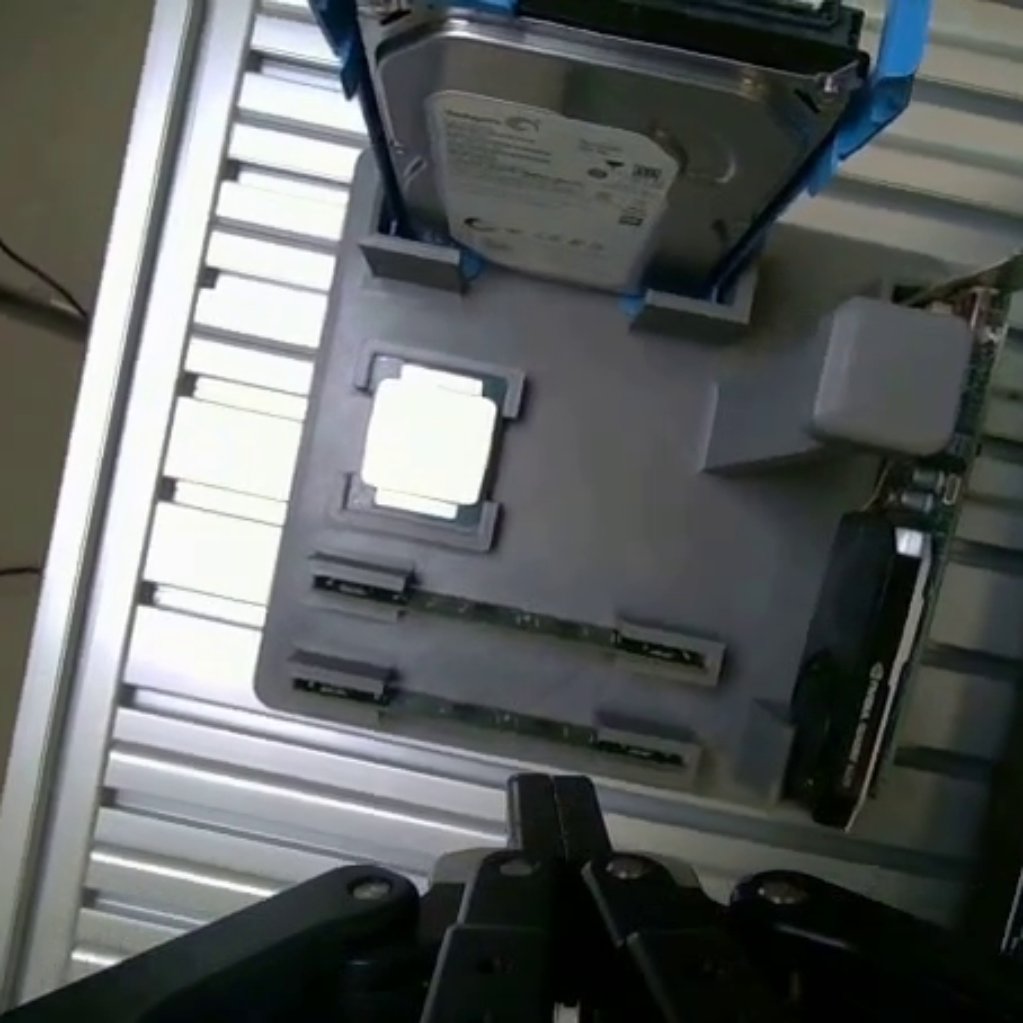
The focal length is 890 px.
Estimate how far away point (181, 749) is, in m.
0.335
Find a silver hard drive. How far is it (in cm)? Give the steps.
Pixel: (584, 156)
Endpoints: (385, 137), (803, 170)
Size in pixels = √((803 - 385)² + (170 - 137)²) = 419 px
True size ≈ 10.1 cm
Depth = focal length · true size / size in pixels = 890 · 10.1 / 419 = 21.5 cm
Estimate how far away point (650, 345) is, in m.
0.314
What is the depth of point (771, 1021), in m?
0.074
